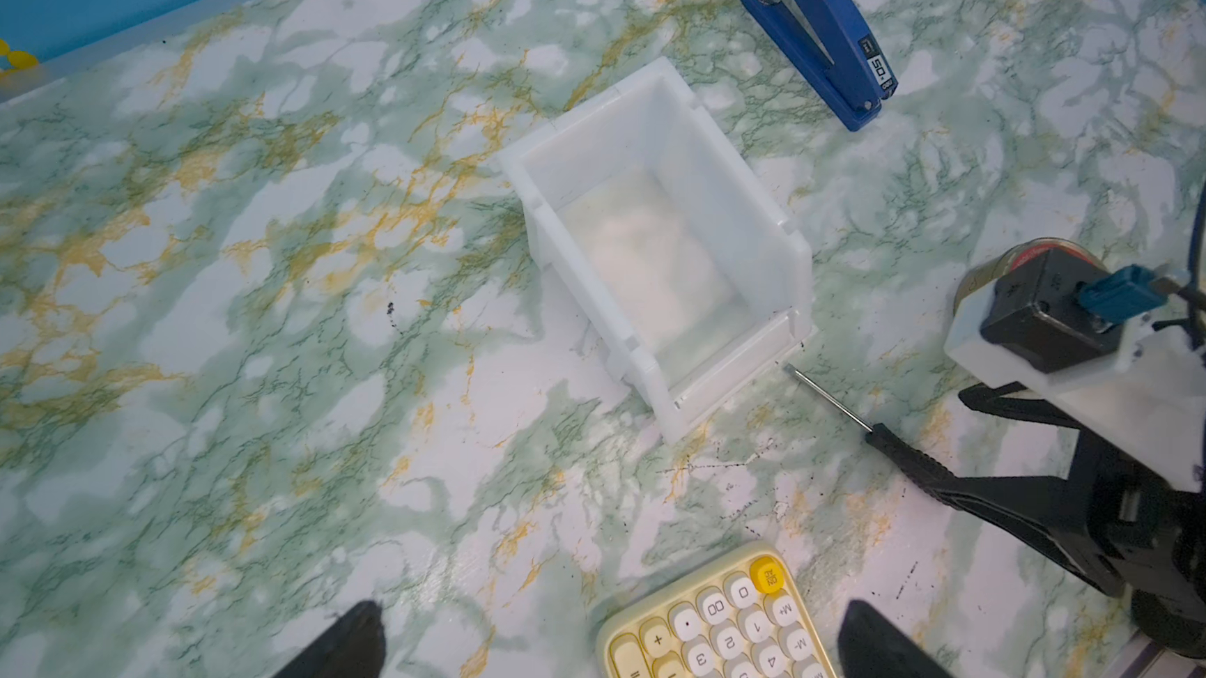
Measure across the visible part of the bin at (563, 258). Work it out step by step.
Physical size ~ 18.3 cm
Edge pixels: (574, 108), (756, 376)
Size in the image = sqrt((756 - 574)**2 + (376 - 108)**2) = 324 px
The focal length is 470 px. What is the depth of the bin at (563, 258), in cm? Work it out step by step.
Distance = focal length * physical size / size in the image = 470 * 18.3 / 324 = 26.5 cm
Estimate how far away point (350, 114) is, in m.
0.33
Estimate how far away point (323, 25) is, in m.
0.34
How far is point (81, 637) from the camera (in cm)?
25.4
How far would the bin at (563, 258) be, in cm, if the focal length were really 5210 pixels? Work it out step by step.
Distance = focal length * physical size / size in the image = 5210 * 18.3 / 324 = 294.3 cm
